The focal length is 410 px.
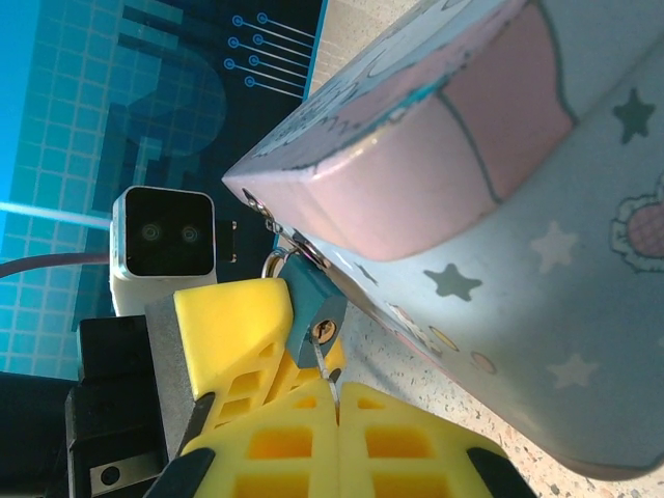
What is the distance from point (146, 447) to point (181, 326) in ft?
0.211

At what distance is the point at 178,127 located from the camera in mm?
680

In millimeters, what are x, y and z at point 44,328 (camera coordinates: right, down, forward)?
(-465, 121, 645)

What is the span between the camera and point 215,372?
0.113 metres

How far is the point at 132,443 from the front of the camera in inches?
5.90

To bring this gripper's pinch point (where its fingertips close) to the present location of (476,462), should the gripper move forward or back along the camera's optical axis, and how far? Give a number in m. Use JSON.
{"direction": "back", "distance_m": 0.033}

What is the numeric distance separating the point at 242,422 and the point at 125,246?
0.133 metres

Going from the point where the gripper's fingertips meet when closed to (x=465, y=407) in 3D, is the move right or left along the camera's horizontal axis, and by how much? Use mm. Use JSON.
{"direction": "right", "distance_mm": 65}

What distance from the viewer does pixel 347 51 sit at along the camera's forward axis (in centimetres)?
50.4

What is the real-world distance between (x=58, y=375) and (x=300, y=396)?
0.747 metres

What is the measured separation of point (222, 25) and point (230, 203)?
301 mm

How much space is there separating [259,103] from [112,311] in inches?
17.25

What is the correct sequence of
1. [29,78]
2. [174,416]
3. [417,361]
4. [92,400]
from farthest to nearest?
[29,78] → [417,361] → [92,400] → [174,416]

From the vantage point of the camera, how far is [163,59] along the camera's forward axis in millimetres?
661

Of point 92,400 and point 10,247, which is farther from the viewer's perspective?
point 10,247

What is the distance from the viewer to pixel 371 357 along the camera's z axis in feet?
0.998

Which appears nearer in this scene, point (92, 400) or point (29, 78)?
point (92, 400)

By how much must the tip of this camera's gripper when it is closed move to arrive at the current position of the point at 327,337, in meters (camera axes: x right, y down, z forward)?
(-0.003, -0.009, 0.032)

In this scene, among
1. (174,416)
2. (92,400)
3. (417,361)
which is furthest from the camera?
(417,361)

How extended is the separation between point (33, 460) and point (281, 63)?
69.2cm

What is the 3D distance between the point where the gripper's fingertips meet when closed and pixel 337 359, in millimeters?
49

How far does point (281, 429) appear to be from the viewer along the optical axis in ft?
0.236

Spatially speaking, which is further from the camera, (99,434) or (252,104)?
(252,104)

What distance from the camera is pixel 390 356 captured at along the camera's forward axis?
27.9 centimetres

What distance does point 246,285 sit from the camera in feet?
0.404

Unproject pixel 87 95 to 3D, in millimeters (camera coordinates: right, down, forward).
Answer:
(-387, -248, 633)

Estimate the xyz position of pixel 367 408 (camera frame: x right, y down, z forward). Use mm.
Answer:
(7, 30, 78)
